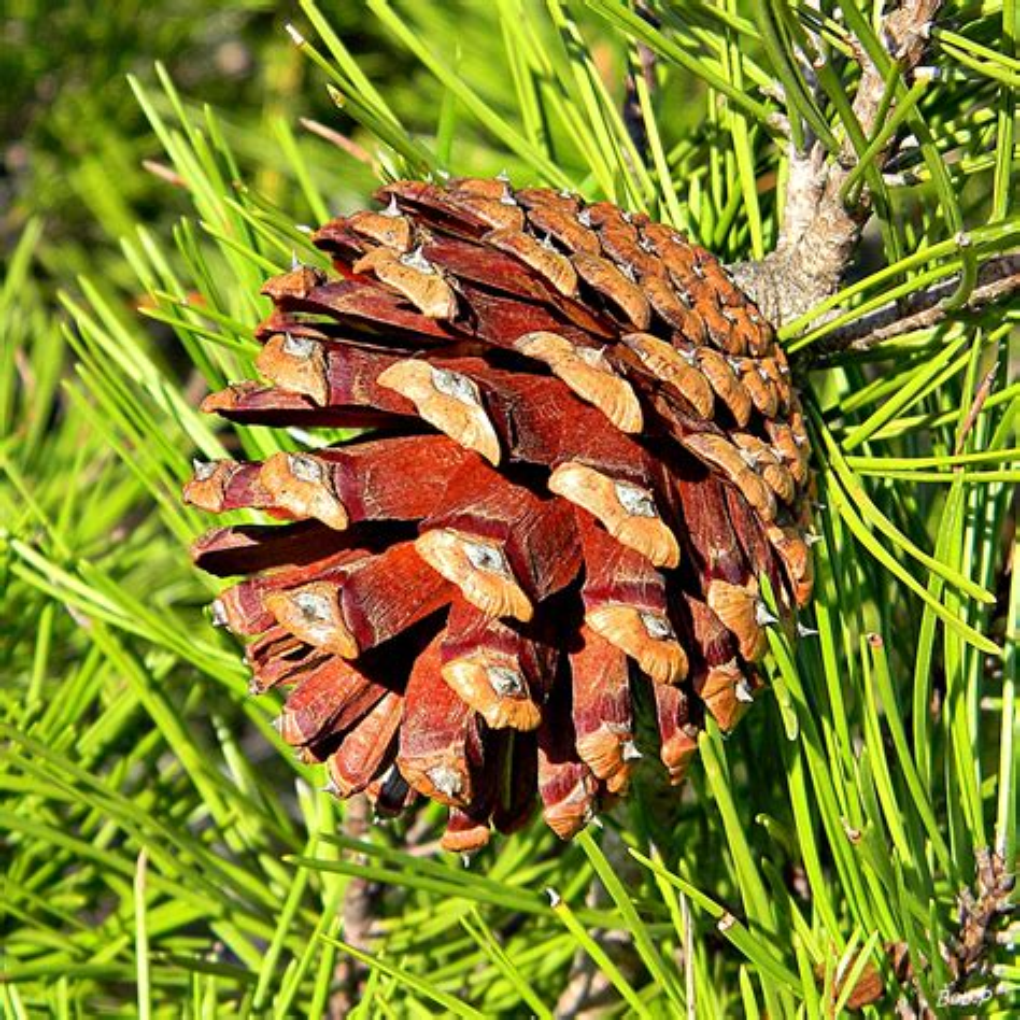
Query: Would the pine cone at (508, 502) go between two walls 10 cm apart? Write 1 for yes and 0 for no.
Result: 1
Query: please estimate depth for the pine cone at (508, 502)
Answer in cm. Number only.
Result: 25.7
